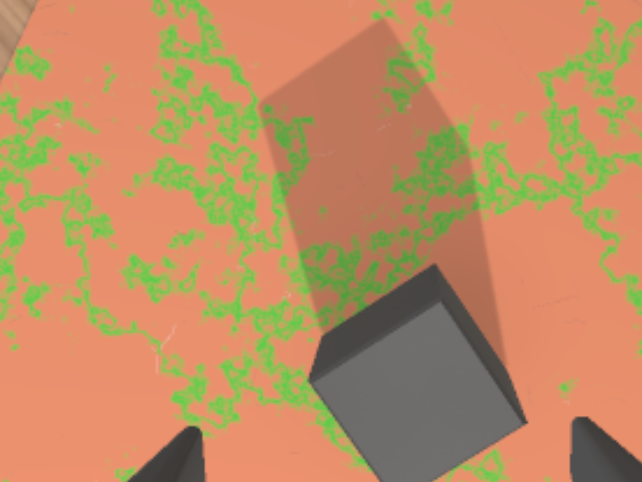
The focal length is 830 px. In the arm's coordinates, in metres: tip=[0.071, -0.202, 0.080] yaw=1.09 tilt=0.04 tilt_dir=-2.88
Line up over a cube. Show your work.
Cube: pixel (415, 385)
Where the gripper would land: (393, 278)
Error right in the image ≈ 0.007 m
Error up in the image ≈ -0.021 m
Image right, in the arm's axes = (cos(yaw), sin(yaw)) = (cos(1.09), sin(1.09)) = (0.462, 0.887)
Image up, in the arm's axes = (-sin(yaw), cos(yaw)) = (-0.887, 0.462)
Move = error right * image right + error up * image up = 0.007 * (0.462, 0.887) + (-0.021) * (-0.887, 0.462) = (0.022, -0.003) m
Target = tip + move = (0.071, -0.202) + (0.022, -0.003) = (0.093, -0.205) m
Length of the move = sqrt(0.022^2 + (-0.003)^2) = 0.022 m
Lined up before the move (within 0.02 m)? 0.022 >= 0.02, so no
